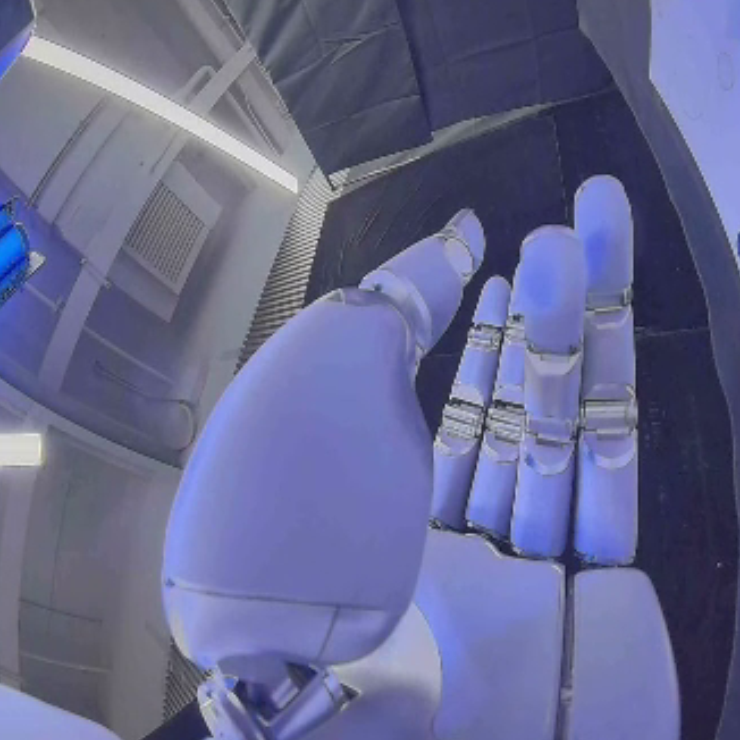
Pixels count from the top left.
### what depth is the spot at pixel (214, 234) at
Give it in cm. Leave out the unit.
165.0

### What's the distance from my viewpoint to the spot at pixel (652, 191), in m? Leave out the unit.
0.529

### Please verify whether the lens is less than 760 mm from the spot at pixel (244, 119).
No.

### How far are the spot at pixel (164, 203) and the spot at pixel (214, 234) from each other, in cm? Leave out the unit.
33.3

